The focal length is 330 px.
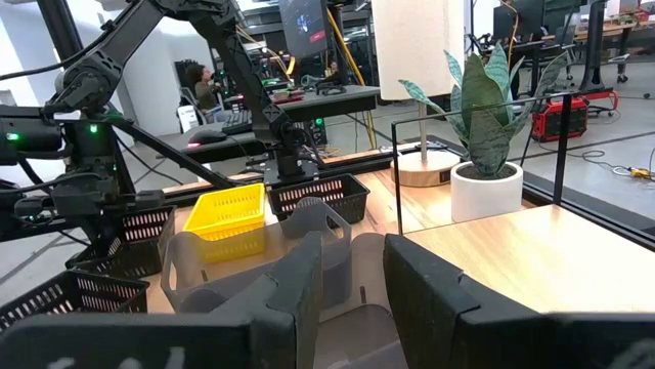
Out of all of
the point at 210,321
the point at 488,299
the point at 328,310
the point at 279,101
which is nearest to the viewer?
the point at 210,321

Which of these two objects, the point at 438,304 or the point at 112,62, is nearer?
the point at 438,304

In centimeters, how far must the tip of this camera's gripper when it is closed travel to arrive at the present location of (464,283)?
4.4

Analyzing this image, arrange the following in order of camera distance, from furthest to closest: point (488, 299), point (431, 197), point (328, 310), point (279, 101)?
1. point (279, 101)
2. point (431, 197)
3. point (328, 310)
4. point (488, 299)

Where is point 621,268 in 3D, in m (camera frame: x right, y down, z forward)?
(0.254, 0.070, 0.282)

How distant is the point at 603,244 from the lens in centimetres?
31.4

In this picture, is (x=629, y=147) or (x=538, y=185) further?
(x=629, y=147)

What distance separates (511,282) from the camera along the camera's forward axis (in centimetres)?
28.4

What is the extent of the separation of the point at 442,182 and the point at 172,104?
407.0cm

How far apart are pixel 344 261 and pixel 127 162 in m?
0.564

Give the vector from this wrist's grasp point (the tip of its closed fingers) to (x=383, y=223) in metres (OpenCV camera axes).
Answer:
(0.081, 0.041, 0.419)

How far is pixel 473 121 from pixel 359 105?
0.698 m

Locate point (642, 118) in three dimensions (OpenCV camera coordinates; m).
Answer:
(4.145, -0.893, 4.304)

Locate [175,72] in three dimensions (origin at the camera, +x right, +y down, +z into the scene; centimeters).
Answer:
(-177.0, -134.7, 389.3)

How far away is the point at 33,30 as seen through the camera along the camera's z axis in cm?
303.1

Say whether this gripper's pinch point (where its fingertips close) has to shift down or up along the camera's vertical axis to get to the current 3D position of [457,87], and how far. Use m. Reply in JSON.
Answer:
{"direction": "up", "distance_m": 0.152}

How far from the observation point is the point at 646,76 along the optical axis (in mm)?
4925

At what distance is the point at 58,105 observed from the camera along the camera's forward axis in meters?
0.446

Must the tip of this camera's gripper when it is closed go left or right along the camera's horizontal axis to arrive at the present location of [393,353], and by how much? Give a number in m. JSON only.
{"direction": "right", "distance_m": 0.045}

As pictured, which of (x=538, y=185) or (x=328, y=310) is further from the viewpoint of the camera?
(x=538, y=185)

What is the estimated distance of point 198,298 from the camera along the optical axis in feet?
0.943

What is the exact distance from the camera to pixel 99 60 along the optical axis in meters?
0.465

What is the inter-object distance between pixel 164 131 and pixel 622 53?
6001mm

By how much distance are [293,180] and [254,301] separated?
659 millimetres

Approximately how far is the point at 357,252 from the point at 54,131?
0.444 metres

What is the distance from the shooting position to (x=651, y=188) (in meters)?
2.713

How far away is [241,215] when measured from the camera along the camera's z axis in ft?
1.932
